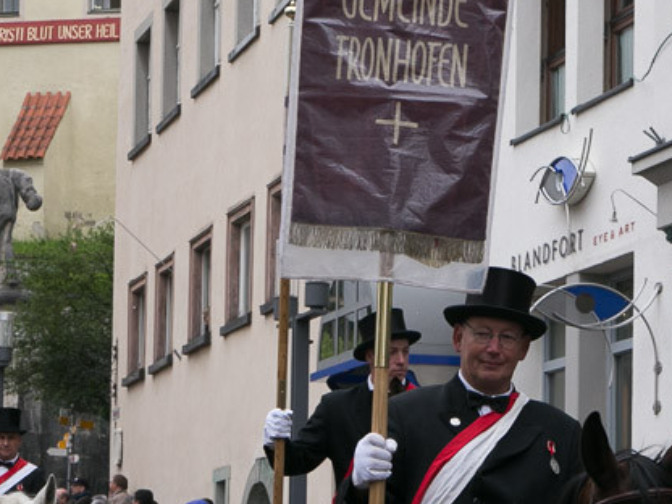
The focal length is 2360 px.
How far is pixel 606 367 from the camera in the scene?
21856 mm

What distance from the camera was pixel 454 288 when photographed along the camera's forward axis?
8708 mm

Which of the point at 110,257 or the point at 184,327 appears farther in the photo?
the point at 110,257

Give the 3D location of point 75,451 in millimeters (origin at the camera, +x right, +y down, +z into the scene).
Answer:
(-5514, 4234, 50389)

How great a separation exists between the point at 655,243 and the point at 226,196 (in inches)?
544

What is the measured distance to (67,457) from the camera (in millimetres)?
47335

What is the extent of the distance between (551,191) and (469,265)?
1314 centimetres

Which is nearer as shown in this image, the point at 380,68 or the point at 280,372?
the point at 380,68

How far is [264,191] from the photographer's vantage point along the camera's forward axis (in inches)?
1215

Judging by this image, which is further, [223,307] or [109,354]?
[109,354]

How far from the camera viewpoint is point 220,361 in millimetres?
33086

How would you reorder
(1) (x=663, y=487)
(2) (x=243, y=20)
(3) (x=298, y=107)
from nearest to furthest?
(1) (x=663, y=487) < (3) (x=298, y=107) < (2) (x=243, y=20)

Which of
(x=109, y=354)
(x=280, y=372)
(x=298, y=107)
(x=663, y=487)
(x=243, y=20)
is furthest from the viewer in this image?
(x=109, y=354)

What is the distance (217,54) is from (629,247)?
15.1 meters

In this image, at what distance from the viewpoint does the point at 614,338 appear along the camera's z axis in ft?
68.9

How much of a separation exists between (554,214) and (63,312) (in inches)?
1038

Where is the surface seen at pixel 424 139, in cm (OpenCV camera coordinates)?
(33, -42, 883)

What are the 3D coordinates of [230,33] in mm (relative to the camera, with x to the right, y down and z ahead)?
(-1463, -3047, 33297)

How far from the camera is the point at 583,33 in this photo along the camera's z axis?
860 inches

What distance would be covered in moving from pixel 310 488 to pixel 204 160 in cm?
768

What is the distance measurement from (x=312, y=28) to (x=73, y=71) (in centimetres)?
5834

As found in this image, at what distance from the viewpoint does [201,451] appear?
33.7 meters

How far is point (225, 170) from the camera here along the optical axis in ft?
109
